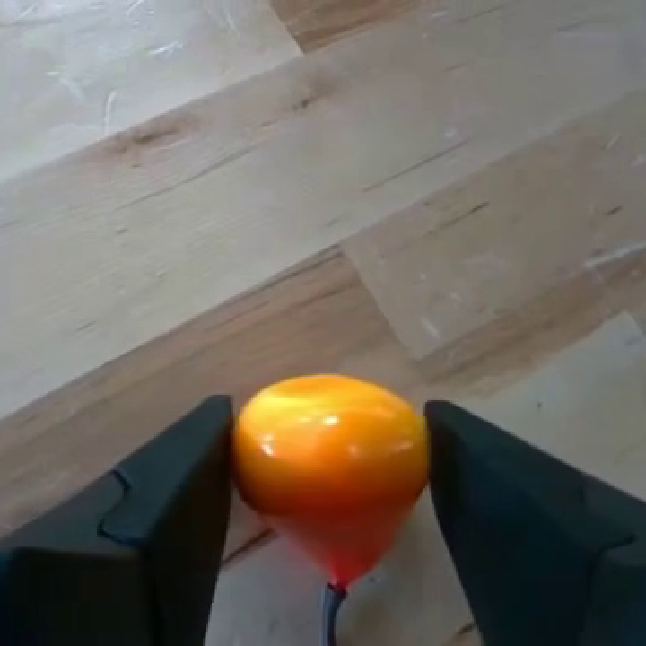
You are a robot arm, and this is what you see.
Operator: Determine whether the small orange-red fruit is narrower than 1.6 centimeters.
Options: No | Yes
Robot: No
